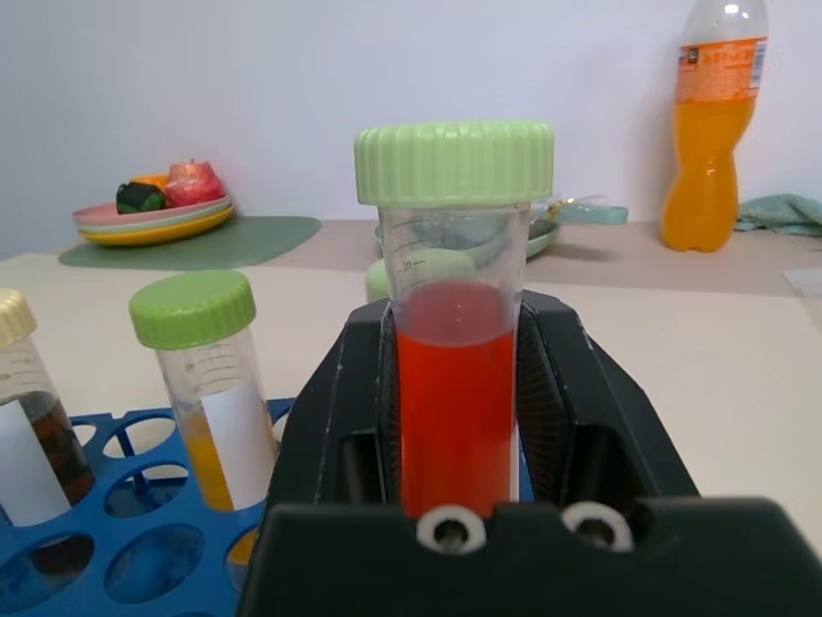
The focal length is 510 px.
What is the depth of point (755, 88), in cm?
42.0
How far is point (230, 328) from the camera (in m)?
0.142
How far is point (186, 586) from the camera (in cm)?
13.6
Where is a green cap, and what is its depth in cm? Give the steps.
Pixel: (184, 311)
Edges: (134, 324), (252, 294)
Size in the image = sqrt((252 - 134)**2 + (324 - 294)**2) = 122 px
True size ~ 3.3 cm
Distance from the camera = focal length * true size / size in the image = 510 * 3.3 / 122 = 13.8 cm
